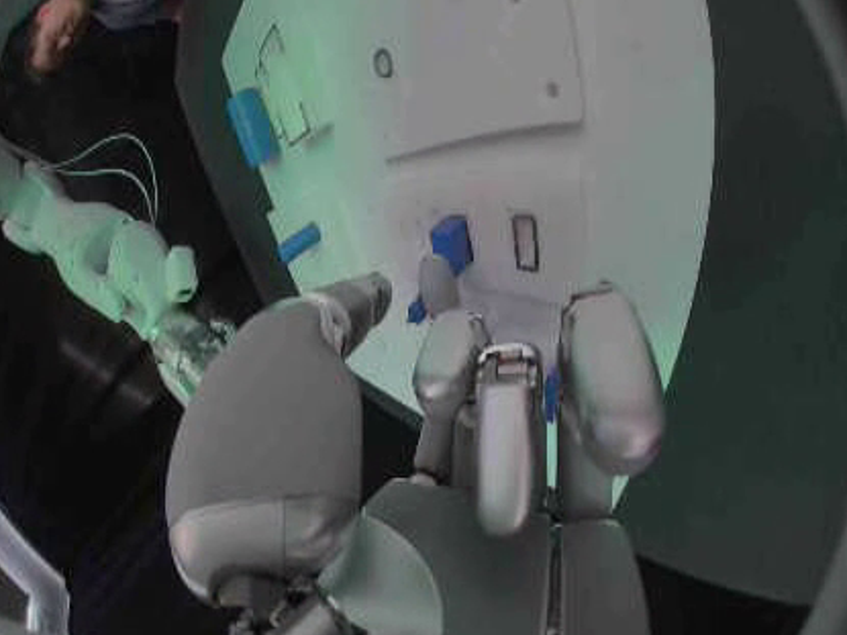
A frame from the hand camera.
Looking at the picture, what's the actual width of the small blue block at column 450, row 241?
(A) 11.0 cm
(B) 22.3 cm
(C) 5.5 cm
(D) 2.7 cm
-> (D)
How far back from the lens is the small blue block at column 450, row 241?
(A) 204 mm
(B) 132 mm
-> (B)
